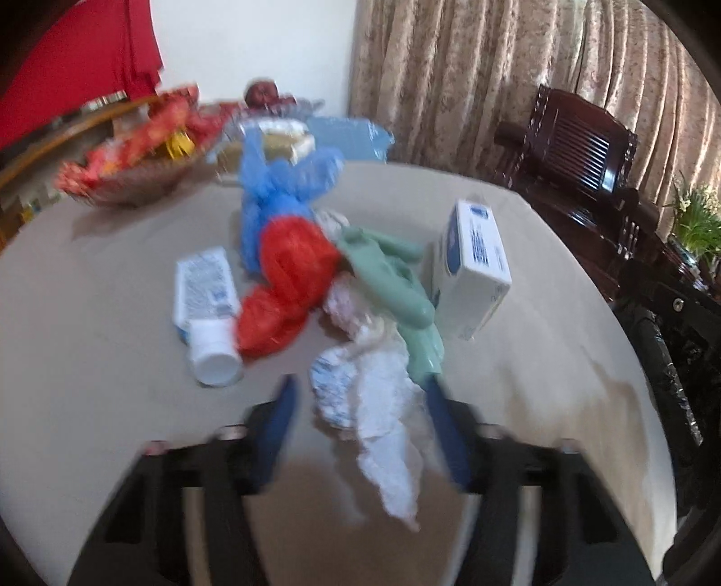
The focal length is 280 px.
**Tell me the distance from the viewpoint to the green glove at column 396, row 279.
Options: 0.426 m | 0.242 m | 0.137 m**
0.137 m

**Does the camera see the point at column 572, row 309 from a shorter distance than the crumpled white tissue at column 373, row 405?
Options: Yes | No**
No

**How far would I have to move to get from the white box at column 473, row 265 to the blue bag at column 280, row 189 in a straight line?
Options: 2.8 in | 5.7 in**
5.7 in

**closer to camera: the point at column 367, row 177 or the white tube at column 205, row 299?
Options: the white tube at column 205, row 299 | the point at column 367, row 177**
the white tube at column 205, row 299

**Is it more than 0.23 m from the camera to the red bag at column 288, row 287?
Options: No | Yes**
No

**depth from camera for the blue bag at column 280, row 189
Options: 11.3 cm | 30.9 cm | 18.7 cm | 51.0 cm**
18.7 cm

